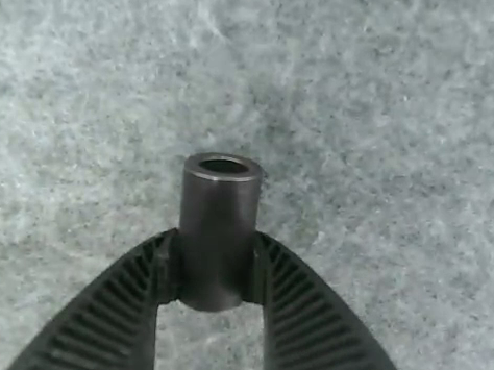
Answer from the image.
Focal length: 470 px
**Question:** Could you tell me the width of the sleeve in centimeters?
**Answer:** Roughly 2.0 centimetres.

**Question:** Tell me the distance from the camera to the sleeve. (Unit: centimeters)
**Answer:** Roughly 11.3 centimetres.

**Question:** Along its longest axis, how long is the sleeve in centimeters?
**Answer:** Roughly 4.0 centimetres.

